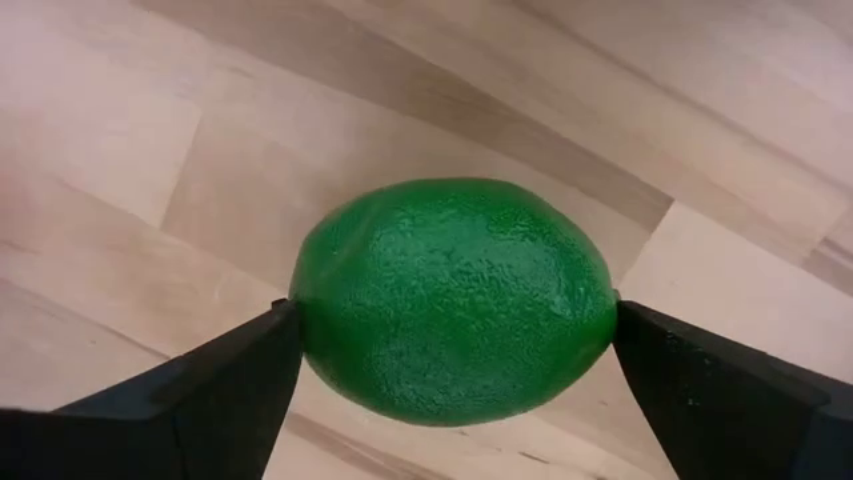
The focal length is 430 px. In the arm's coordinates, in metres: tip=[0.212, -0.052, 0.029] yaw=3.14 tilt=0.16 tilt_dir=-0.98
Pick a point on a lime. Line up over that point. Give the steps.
Lime: pixel (453, 300)
Going straight down, the gripper lands at: (464, 316)
Offset right in the picture ≈ -0.002 m
Offset up in the picture ≈ 0.010 m
Picture right, in the arm's axes = (cos(yaw), sin(yaw)) = (cos(3.14), sin(3.14)) = (-1.000, 0.002)
Picture up, in the arm's axes = (-sin(yaw), cos(yaw)) = (-0.002, -1.000)
Move = offset right × picture right + offset up × picture up = -0.002 × (-1.000, 0.002) + 0.010 × (-0.002, -1.000) = (0.002, -0.010) m
New position = tip + move = (0.212, -0.052) + (0.002, -0.010) = (0.214, -0.062) m
Distance to move = √(0.002² + (-0.010)²) = 0.010 m
Lined up already (within 0.02 m)? 0.010 < 0.02, so yes
